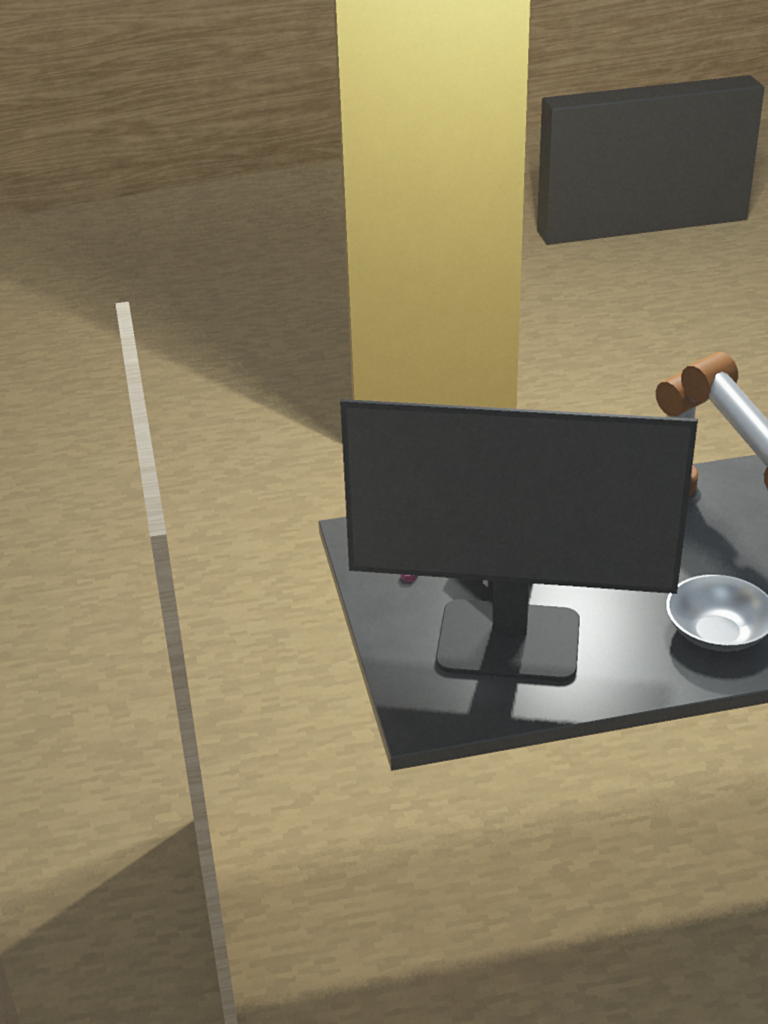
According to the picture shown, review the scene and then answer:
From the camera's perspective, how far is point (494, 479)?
214.2 cm

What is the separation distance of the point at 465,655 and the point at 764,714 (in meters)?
1.16

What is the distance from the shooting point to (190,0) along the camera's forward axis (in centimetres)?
512.1

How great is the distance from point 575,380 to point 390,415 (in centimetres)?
229.6

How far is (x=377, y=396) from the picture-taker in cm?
395.3

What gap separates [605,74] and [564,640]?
4099mm

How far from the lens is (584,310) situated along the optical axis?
465.1 centimetres

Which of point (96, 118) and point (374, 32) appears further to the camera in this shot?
point (96, 118)

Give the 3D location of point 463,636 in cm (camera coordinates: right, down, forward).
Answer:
(12.6, 19.8, 232.8)

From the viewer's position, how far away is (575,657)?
228.2 cm

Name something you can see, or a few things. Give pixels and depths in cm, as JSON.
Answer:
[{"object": "bowl", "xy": [719, 612], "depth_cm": 236.6}]

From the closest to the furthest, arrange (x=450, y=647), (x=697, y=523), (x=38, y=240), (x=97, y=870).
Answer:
(x=450, y=647), (x=697, y=523), (x=97, y=870), (x=38, y=240)

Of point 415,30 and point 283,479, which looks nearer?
point 415,30

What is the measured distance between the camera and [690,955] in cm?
269.7

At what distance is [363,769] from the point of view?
309.2 cm

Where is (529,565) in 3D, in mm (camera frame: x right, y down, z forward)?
(221, 81, 2228)

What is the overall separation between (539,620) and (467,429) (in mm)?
411

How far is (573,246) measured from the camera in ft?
16.44
